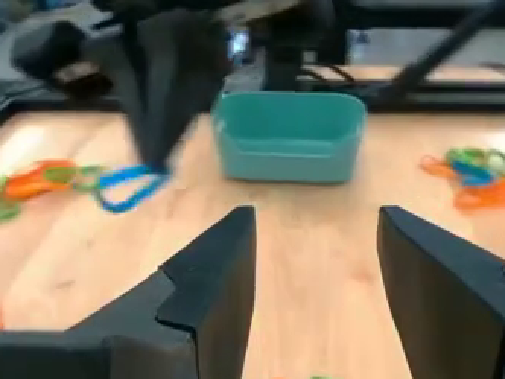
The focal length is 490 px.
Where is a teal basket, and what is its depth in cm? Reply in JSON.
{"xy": [289, 133], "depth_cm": 56.2}
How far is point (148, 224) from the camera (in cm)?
44.6
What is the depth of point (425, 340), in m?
0.084
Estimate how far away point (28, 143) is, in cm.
58.1
